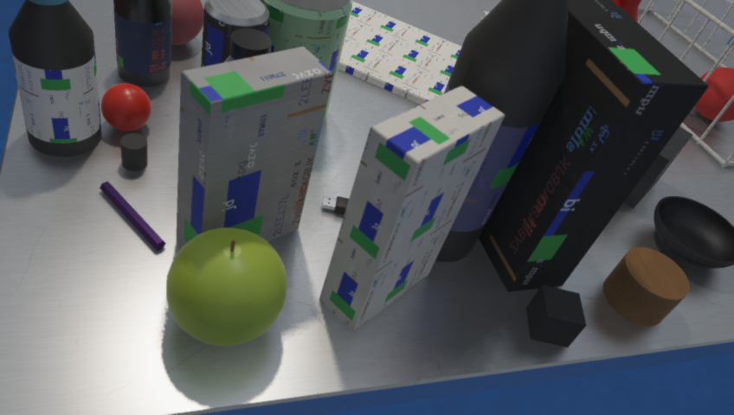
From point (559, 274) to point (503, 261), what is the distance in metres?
0.051

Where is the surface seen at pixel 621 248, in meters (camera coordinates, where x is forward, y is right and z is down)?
(0.602, 0.256, 0.041)

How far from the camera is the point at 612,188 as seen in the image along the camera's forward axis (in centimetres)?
45.1

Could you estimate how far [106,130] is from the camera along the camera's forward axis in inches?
21.54

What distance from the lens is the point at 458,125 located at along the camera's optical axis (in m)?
0.375

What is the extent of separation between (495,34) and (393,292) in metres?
0.205

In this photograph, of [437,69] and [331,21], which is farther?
[437,69]

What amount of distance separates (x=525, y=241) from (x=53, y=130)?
39.9 cm

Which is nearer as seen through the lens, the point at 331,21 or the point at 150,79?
the point at 331,21

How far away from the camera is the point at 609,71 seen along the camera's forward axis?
40.0 centimetres

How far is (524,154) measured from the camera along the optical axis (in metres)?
0.490

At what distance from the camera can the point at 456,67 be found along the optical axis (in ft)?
1.431

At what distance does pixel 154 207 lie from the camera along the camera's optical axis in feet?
1.624

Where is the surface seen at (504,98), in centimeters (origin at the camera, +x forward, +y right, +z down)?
(41.3, 9.4, -7.5)

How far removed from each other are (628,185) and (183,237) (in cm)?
34.2

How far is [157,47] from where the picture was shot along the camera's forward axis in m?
0.583

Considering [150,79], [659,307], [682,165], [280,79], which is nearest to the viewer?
[280,79]

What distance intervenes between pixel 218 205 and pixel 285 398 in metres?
0.140

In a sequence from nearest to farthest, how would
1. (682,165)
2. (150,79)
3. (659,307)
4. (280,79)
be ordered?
(280,79)
(659,307)
(150,79)
(682,165)

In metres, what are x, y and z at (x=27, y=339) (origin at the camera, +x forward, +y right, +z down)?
(0.390, -0.221, 0.086)

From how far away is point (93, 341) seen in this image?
399 mm

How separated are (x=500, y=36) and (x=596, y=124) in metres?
0.090

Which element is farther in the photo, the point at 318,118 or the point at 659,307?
the point at 659,307
